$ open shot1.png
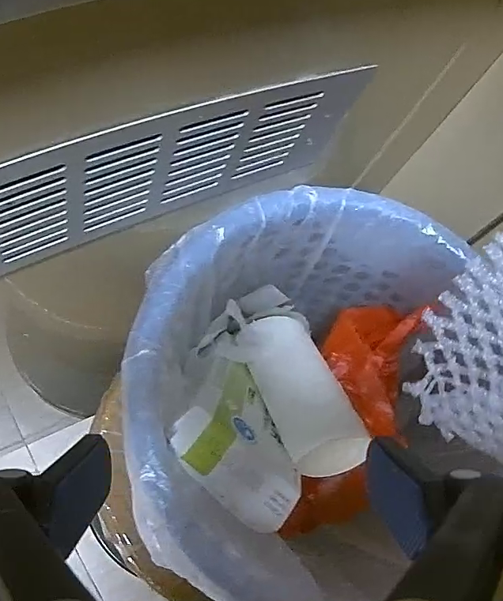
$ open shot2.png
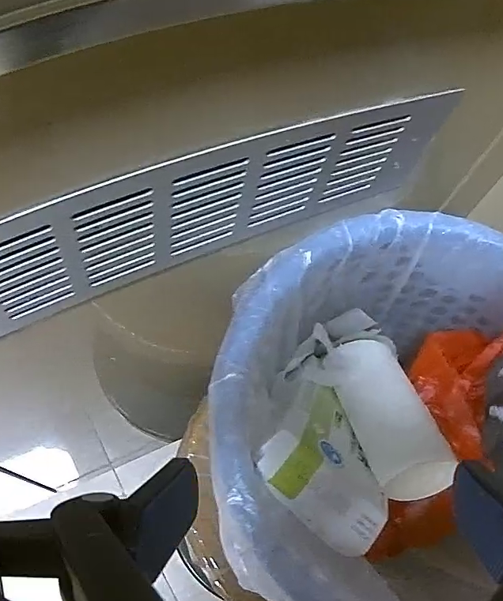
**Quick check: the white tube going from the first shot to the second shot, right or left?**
right

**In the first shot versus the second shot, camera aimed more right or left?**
right

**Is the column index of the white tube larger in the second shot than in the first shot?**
yes

